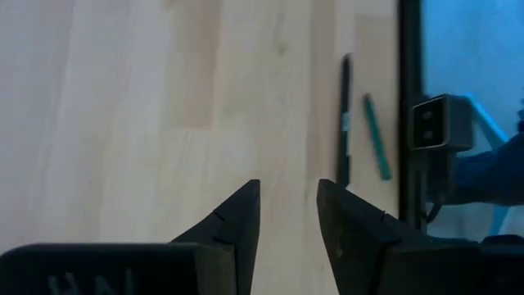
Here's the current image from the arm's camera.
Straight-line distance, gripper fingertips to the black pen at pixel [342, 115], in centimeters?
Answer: 17.9 cm.
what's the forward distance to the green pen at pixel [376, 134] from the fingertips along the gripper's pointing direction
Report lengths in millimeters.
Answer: 160 mm.
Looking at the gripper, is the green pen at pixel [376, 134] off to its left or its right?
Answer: Right.
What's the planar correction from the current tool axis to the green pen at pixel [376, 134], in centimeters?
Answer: Right 10.2 cm, down 2.1 cm.
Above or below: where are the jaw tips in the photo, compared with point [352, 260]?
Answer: Above.
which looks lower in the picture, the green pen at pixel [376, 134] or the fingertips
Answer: The fingertips.
